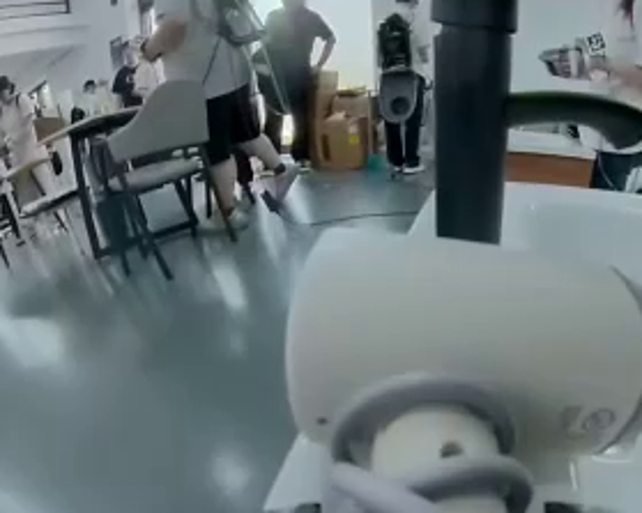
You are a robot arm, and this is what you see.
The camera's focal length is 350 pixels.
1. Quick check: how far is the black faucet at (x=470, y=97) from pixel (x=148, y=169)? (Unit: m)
~1.811 metres
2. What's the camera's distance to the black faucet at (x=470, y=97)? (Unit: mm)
It's about 158 millimetres away.
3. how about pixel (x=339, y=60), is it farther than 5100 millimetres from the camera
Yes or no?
No
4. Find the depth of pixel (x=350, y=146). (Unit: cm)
Close to 323.4 centimetres.
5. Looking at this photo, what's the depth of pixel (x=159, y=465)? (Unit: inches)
The depth is 29.2 inches.
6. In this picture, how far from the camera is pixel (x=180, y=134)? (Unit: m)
I'd say 1.497 metres.
